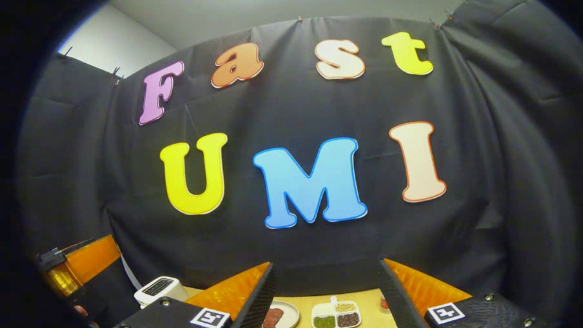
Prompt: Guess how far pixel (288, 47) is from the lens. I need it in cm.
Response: about 71.5 cm

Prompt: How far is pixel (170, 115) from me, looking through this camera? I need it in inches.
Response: about 29.1 in

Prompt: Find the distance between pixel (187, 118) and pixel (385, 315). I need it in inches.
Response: about 41.7 in

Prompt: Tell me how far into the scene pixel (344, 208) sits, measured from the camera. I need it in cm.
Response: about 63.2 cm

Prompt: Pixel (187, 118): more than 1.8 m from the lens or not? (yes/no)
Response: no

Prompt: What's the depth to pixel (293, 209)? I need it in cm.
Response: about 66.7 cm

